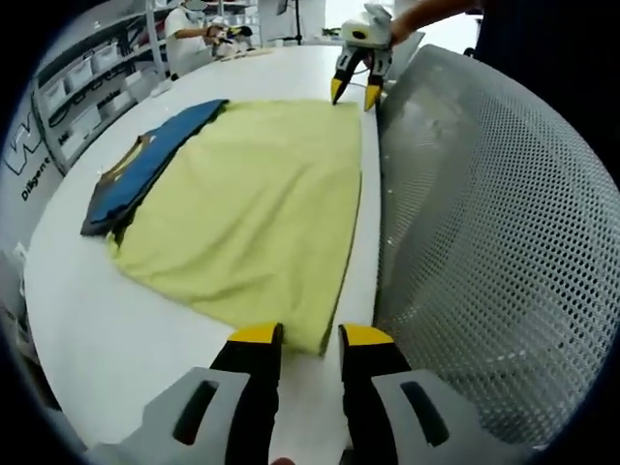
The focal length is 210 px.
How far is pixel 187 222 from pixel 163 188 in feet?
0.272

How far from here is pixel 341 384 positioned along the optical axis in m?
0.100

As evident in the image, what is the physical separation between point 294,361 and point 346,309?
48mm

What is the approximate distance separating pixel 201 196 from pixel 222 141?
0.347 ft

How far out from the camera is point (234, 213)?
171mm

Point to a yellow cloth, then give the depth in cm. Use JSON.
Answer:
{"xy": [262, 213], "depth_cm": 17.1}

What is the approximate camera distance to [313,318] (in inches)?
4.90

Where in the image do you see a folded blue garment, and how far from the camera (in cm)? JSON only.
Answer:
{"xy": [145, 165], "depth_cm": 22.4}

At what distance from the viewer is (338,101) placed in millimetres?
323

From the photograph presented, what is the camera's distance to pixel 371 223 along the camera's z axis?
0.167m

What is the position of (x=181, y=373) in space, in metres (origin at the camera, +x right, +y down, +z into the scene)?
(-0.093, 0.100, 0.096)

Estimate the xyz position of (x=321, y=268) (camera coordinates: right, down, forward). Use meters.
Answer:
(0.005, 0.026, 0.144)

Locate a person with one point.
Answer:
(184, 34)

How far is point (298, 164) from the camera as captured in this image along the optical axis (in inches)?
8.20

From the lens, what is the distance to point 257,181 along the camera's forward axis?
7.60 inches

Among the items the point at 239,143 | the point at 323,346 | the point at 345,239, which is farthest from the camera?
the point at 239,143

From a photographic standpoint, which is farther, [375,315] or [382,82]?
[382,82]

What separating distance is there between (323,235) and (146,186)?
0.237 m

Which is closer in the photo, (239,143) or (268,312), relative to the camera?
(268,312)

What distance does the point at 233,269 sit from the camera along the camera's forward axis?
142 mm
